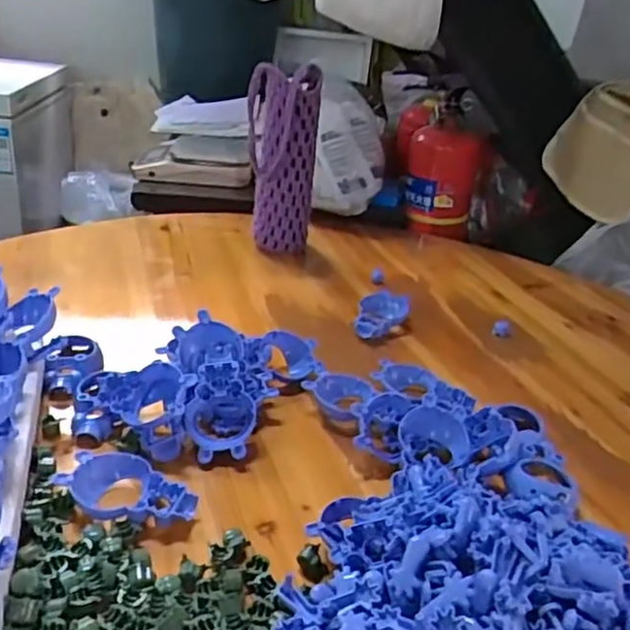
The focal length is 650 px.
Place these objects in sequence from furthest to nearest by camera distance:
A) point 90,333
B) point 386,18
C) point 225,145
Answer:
point 225,145, point 386,18, point 90,333

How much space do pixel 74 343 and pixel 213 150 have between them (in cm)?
67.1

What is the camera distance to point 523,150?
128.6 cm

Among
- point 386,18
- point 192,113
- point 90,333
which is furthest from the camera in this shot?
point 192,113

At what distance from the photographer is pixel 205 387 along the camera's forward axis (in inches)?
23.17

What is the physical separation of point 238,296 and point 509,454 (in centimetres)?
44.2

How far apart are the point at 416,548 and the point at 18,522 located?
0.892 ft

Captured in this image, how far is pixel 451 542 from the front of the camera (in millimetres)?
410

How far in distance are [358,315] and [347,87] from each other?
0.729m

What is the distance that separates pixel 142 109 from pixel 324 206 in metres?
1.302

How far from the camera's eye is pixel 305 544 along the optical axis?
46.6 centimetres

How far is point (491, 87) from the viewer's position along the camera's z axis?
1312 mm

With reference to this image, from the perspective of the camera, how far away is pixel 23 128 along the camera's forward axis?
1612mm

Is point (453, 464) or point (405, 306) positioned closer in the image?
point (453, 464)

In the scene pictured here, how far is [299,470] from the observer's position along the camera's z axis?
550 millimetres

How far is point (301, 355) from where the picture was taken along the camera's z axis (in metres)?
0.702

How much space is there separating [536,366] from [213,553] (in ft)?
1.565

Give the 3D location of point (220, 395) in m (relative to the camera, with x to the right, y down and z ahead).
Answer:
(-0.086, 0.073, 0.586)

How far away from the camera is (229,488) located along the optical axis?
524mm

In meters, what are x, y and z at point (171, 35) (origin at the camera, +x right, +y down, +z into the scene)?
(-0.408, -0.794, 1.836)

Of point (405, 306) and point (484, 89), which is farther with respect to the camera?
point (484, 89)

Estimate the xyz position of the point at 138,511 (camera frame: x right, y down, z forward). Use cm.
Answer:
(-13.0, 14.4, 47.2)

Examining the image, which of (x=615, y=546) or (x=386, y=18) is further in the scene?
(x=386, y=18)
